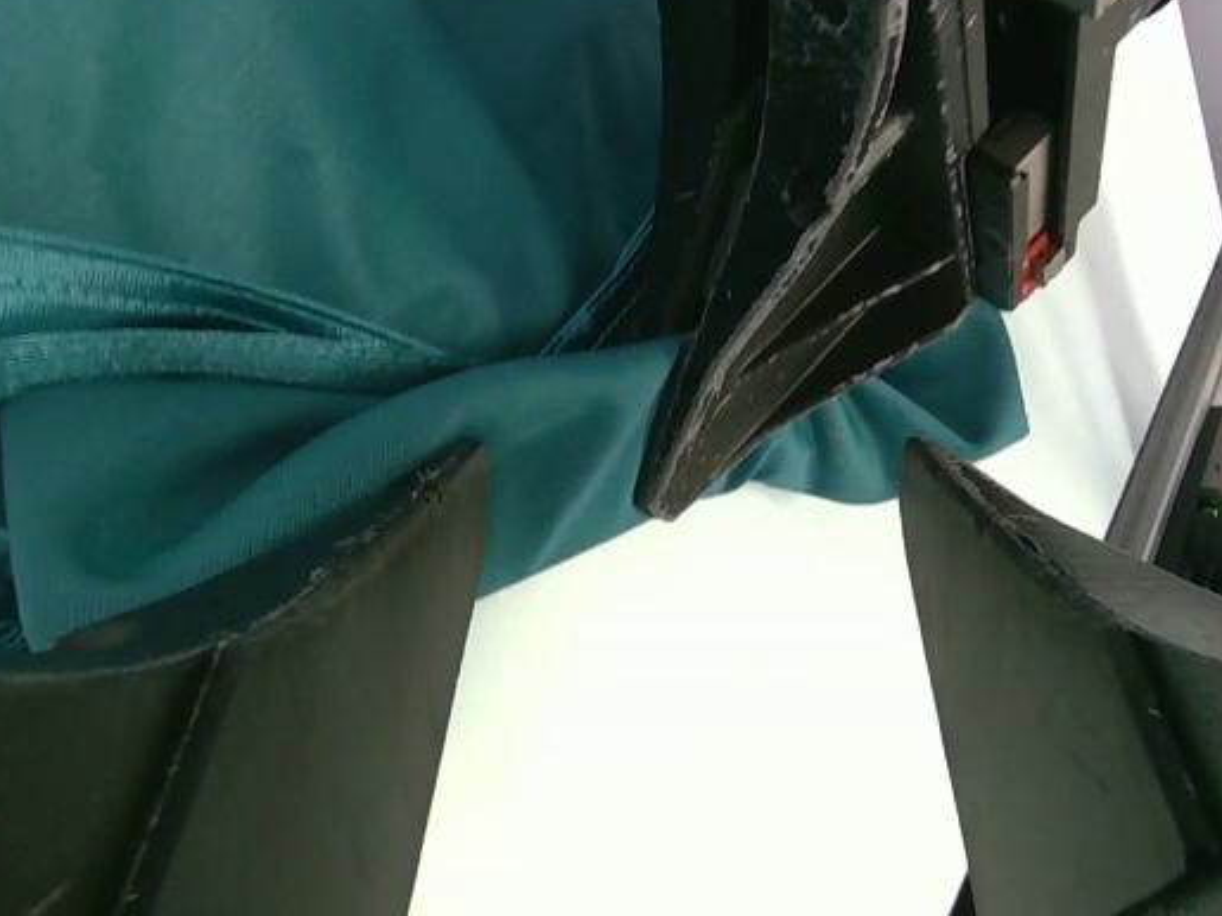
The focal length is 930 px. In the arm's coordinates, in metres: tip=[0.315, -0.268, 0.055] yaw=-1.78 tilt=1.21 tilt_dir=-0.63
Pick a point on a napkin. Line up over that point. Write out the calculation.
Napkin: at (293, 62)
Where the gripper would land: (581, 463)
Error right in the image: about -0.047 m
Error up in the image: about 0.067 m
Image right, in the arm's axes = (cos(yaw), sin(yaw)) = (cos(-1.78), sin(-1.78)) = (-0.208, -0.978)
Image up, in the arm's axes = (-sin(yaw), cos(yaw)) = (0.978, -0.208)
Move = error right * image right + error up * image up = -0.047 * (-0.208, -0.978) + 0.067 * (0.978, -0.208) = (0.075, 0.032) m
New position = tip + move = (0.315, -0.268) + (0.075, 0.032) = (0.390, -0.236) m
Length of the move = sqrt(0.075^2 + 0.032^2) = 0.082 m
Already lined up (within 0.02 m)? 0.082 >= 0.02, so no
